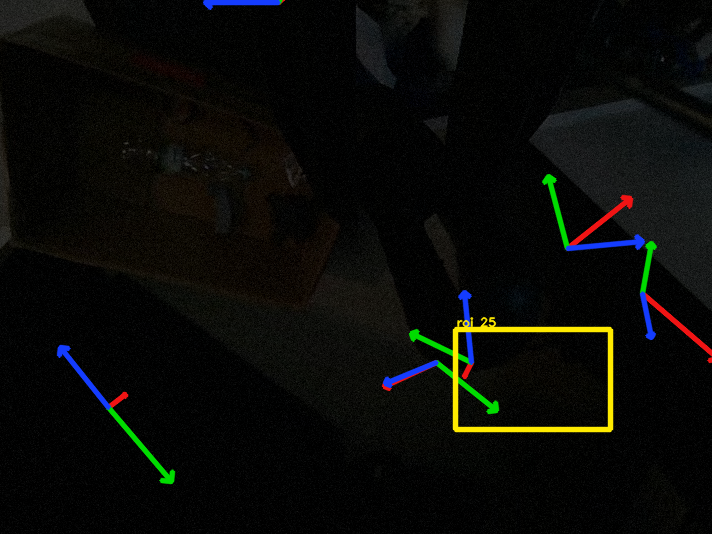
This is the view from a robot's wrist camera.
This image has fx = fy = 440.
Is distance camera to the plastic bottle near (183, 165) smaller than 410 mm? no
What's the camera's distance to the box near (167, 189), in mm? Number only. 716
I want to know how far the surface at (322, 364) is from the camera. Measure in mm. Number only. 1007
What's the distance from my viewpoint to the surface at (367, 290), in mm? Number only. 895
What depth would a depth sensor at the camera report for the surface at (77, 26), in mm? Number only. 547
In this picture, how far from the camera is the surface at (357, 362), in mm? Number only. 1009
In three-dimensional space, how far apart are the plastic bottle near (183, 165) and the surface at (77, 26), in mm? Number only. 212
